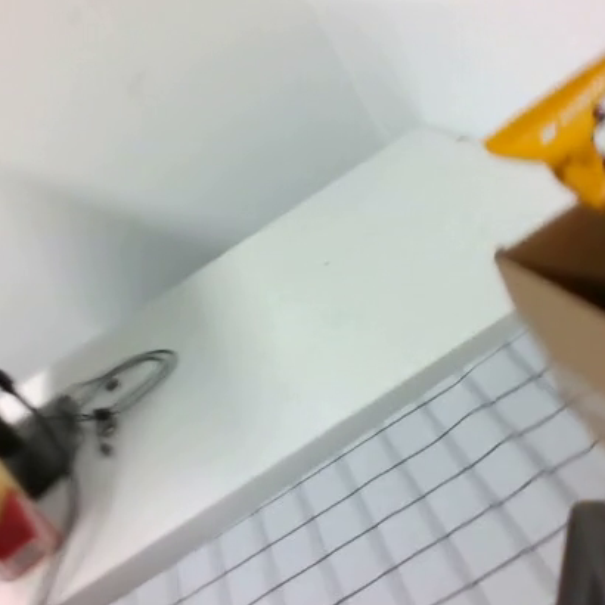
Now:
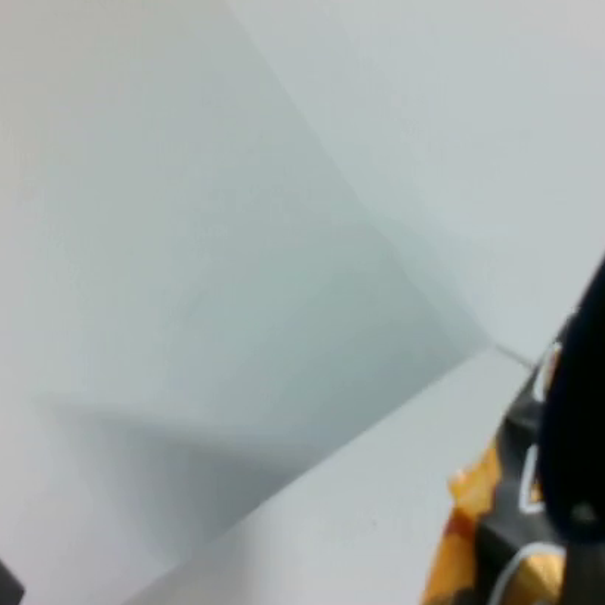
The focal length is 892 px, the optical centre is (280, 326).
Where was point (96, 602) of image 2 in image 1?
[49, 348]
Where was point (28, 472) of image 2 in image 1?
out of view
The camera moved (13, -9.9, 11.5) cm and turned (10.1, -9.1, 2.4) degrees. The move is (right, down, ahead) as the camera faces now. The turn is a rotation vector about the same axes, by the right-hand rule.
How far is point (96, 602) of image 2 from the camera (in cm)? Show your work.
Match in image 1: (49, 348)
Lens distortion: small
With the camera's turn undone = (49, 348) rotated by (-10.1, 9.1, -2.4) degrees = (197, 512)
Disparity in x = 197 - 96 = 101 px
Pixels from centre = 197 - 280 = -83 px
Depth = (focal length · move right - pixels from centre · move ahead) / disparity = (892 · 13 - (-83) · 11.5) / 101 = (11596 - (-954.5)) / 101 = 12550.5 / 101 = 124.3 cm
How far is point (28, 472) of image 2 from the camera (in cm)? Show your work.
Match in image 1: out of view, so can't triangulate
Estimated depth ≈ 118.8 cm
